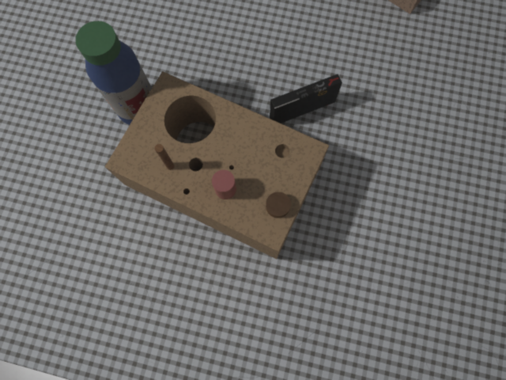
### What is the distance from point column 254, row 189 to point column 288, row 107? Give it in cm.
9

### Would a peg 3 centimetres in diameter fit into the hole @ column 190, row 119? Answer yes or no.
yes

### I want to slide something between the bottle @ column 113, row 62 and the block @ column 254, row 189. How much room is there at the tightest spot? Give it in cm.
1

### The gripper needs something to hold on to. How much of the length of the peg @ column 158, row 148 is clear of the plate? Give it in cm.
4

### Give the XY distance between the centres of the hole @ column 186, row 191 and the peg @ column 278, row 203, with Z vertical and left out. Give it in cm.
8

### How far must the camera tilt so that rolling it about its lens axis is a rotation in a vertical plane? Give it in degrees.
75

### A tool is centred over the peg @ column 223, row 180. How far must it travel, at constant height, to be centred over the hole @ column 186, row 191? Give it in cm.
3

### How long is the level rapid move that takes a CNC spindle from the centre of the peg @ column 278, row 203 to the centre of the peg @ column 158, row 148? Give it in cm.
9

